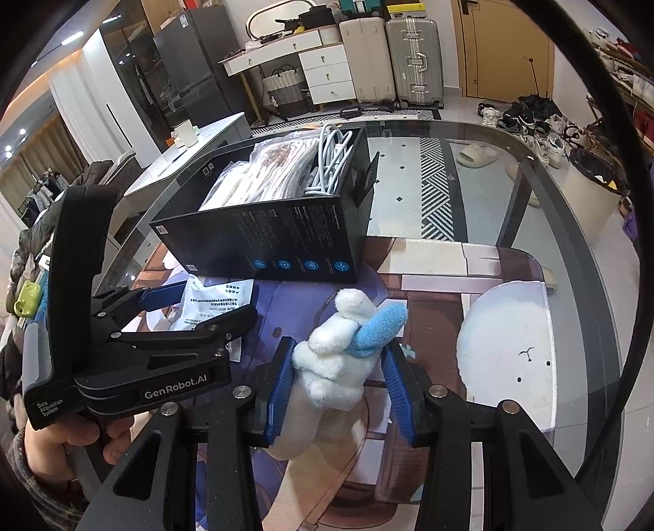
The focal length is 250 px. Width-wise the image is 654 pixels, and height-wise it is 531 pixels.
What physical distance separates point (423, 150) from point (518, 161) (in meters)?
0.90

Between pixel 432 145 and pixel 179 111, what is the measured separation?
2.38 meters

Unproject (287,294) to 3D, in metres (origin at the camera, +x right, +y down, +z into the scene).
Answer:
(-0.043, 0.009, 0.209)

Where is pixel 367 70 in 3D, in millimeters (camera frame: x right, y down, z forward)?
(198, -1465, 1256)

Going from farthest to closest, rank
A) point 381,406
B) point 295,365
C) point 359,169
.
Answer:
point 359,169
point 381,406
point 295,365

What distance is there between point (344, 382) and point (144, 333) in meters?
0.11

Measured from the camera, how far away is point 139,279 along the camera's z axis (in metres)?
0.26

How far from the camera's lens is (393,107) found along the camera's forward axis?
141.8 cm

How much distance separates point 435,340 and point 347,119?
1728 mm

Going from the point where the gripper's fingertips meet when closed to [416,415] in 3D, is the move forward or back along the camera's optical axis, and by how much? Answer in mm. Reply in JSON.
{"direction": "back", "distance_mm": 61}

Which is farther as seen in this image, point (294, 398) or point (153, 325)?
point (153, 325)

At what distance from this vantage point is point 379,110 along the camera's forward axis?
4.747ft

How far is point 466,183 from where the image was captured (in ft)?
2.81

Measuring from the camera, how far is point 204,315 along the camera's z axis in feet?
0.49

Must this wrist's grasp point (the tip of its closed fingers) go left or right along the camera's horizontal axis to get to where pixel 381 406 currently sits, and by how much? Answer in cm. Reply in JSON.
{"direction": "right", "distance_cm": 2.6}

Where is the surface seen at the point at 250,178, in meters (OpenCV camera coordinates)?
(-0.079, -0.093, 0.200)

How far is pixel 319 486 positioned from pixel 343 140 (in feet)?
0.89

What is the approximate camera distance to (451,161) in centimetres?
95.2

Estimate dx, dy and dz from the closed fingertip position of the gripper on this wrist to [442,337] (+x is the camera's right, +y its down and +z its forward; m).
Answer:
(0.072, 0.002, 0.035)

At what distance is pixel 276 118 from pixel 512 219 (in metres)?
2.17

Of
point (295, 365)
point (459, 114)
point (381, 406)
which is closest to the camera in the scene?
point (295, 365)

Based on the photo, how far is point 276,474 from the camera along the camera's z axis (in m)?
0.13

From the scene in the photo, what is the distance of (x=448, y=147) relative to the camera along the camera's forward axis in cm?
102.2

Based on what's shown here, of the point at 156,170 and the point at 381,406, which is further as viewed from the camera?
the point at 156,170

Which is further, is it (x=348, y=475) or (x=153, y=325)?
(x=153, y=325)

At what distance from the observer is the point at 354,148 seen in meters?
0.18

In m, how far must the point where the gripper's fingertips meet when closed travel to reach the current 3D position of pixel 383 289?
0.08
